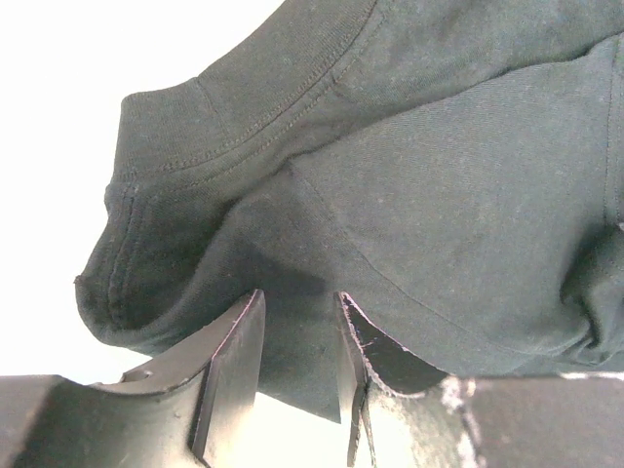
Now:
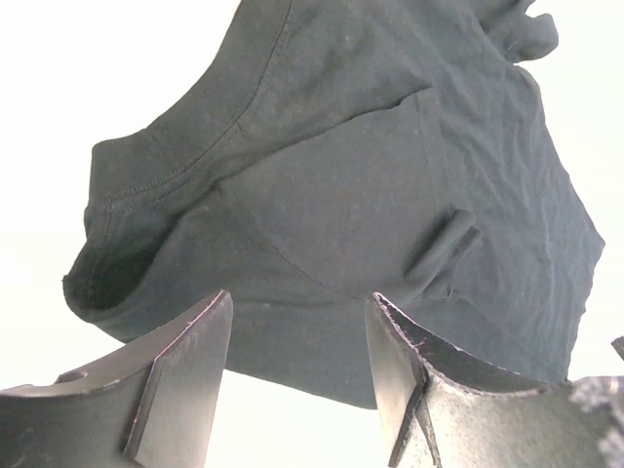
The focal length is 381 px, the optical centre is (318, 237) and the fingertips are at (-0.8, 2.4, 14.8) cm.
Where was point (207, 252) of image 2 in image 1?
[267, 255]
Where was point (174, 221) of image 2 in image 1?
[223, 212]
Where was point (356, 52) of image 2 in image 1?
out of view
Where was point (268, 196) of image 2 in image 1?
[360, 184]
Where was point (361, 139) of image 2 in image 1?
[514, 106]
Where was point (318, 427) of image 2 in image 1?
out of view
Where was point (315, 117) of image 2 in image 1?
[449, 69]
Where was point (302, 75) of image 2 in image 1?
[439, 2]
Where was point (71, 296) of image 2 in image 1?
[84, 304]
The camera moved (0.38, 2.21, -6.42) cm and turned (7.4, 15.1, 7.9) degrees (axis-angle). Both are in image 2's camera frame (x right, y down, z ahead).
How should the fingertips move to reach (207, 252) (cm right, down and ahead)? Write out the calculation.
Same point in image 1: (267, 255)
Lens distortion: small
With the camera's turn undone = (267, 255) rotated by (-7.4, -15.1, -7.9) degrees = (164, 323)
Parallax in y = 323 − 252 = 71 px
Pixels from centre = 323 − 237 = 86 px
Depth = (focal length × move down − pixels from centre × move ahead) ÷ parallax = (381 × 2.21 − 86 × (-6.42)) ÷ 71 = (842.01 − (-552.12)) ÷ 71 = 1394.13 ÷ 71 = 19.6 cm
Right of the camera = (x − centre x) × depth ÷ focal length = (207 − 318) × 19.6 ÷ 381 = -5.7 cm
Down from the camera = (y − centre y) × depth ÷ focal length = (252 − 237) × 19.6 ÷ 381 = 0.8 cm
Offset = (right, down, depth) − fingertips = (-5.7, 0.8, 19.6) − (-0.8, 2.4, 14.8) = (-4.9, -1.6, 4.8) cm
Between the fingers? no
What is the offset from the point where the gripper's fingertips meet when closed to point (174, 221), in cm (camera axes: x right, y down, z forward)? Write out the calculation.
Same point in image 1: (223, 212)
Lens distortion: small
With the camera's turn undone = (223, 212) rotated by (-7.4, -15.1, -7.9) degrees = (106, 284)
Parallax in x = 106 − 174 = -68 px
Pixels from centre = 106 − 318 = -212 px
Depth = (focal length × move right − pixels from centre × move ahead) ÷ parallax = (381 × 0.38 − (-212) × (-6.42)) ÷ (-68) = (144.78 − 1361.04) ÷ (-68) = -1216.26 ÷ (-68) = 17.9 cm
Right of the camera = (x − centre x) × depth ÷ focal length = (174 − 318) × 17.9 ÷ 381 = -6.8 cm
Down from the camera = (y − centre y) × depth ÷ focal length = (221 − 237) × 17.9 ÷ 381 = -0.8 cm
Offset = (right, down, depth) − fingertips = (-6.8, -0.8, 17.9) − (-0.8, 2.4, 14.8) = (-6.0, -3.2, 3.1) cm
Between the fingers? no
